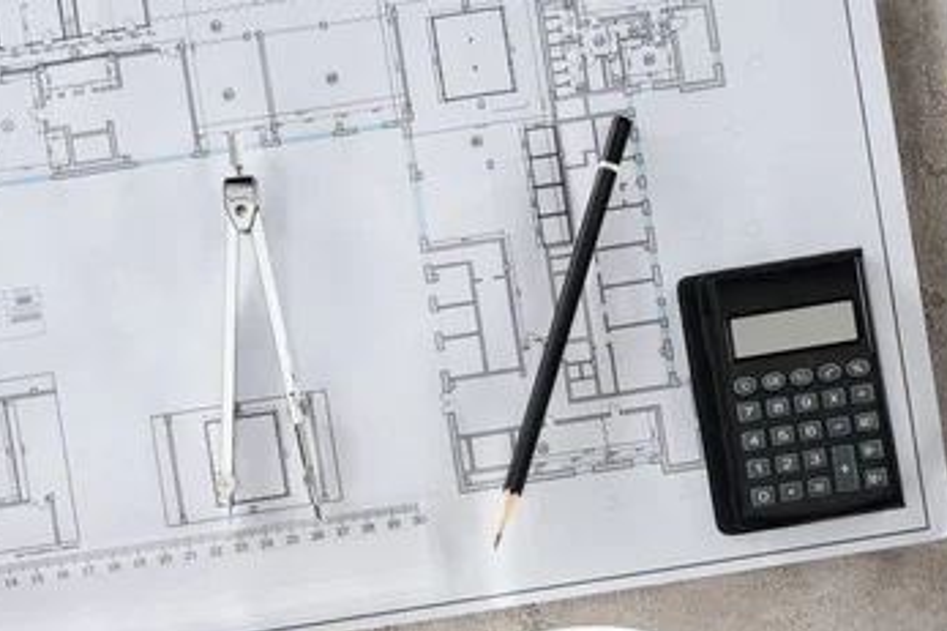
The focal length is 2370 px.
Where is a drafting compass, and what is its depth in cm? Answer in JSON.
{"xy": [271, 299], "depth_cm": 95.5}
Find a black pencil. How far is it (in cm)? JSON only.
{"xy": [563, 323], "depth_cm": 95.0}
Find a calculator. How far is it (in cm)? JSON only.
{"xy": [790, 394], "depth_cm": 94.7}
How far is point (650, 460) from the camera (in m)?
0.966
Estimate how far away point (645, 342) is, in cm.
96.6
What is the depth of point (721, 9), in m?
0.965
